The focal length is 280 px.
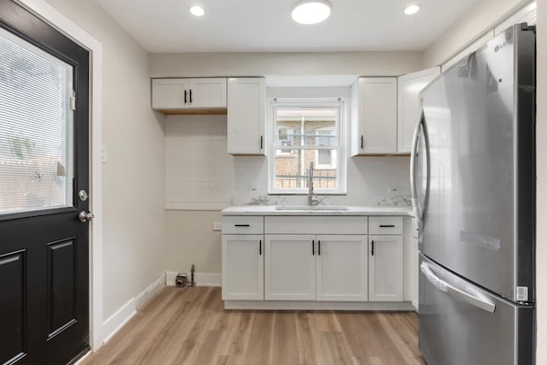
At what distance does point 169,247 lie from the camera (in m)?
3.10

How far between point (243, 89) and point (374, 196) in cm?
180

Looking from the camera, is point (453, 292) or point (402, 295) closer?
point (453, 292)

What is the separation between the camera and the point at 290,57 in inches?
108

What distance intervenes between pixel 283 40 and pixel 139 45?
1.33 metres

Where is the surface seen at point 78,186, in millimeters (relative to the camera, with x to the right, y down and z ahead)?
(-1244, 24, 1783)

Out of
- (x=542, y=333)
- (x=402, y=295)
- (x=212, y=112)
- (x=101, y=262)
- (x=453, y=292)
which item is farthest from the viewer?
(x=212, y=112)

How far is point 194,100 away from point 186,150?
577mm

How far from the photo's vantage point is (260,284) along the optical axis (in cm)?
246

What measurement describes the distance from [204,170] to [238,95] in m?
0.90

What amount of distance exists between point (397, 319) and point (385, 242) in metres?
0.64

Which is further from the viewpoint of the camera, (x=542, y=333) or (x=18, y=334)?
(x=18, y=334)

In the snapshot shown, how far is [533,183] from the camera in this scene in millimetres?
978

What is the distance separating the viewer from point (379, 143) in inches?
108

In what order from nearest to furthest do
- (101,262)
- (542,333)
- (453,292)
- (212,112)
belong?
(542,333) → (453,292) → (101,262) → (212,112)

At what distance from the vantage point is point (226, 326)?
2203 millimetres

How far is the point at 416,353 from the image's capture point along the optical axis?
1853 mm

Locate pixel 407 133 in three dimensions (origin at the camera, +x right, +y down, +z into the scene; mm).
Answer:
(1270, -466, 2645)

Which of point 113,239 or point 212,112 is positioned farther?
point 212,112

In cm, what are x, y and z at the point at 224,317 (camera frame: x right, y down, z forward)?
(-42, 115, 236)

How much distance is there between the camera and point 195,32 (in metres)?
2.40

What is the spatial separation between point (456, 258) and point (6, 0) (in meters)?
2.43

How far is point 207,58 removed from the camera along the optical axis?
276 cm
